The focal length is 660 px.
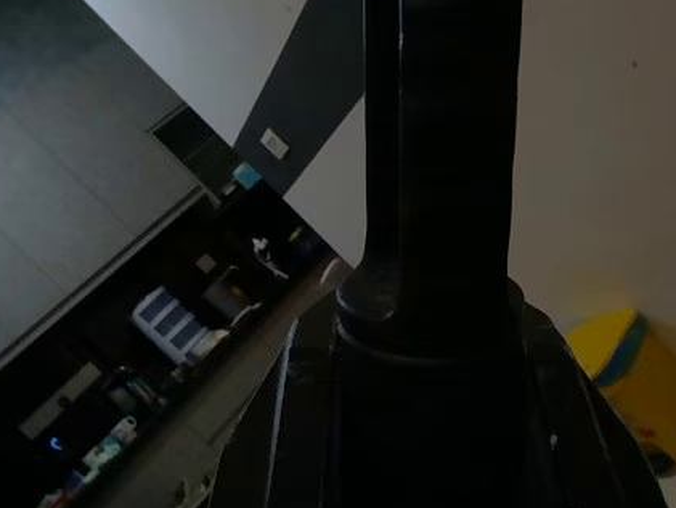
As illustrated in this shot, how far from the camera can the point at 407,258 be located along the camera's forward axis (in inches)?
2.68

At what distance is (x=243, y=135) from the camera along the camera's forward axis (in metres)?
1.534

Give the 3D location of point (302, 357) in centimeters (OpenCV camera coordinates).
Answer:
(-0.4, 1.2, 7.8)

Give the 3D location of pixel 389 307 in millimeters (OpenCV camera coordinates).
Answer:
(6, 6, 71)

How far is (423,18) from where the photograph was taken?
0.063 metres

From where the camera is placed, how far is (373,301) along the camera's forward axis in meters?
0.073

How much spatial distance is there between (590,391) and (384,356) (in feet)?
0.085

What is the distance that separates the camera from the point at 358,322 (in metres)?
0.072

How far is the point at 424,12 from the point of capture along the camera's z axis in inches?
2.46

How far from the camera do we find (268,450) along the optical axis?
0.069 m

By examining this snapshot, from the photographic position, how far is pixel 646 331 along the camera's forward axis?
3.586 ft

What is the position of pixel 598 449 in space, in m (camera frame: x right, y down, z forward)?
(0.028, 0.021, 0.069)

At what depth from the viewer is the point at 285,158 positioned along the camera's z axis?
1.485 m
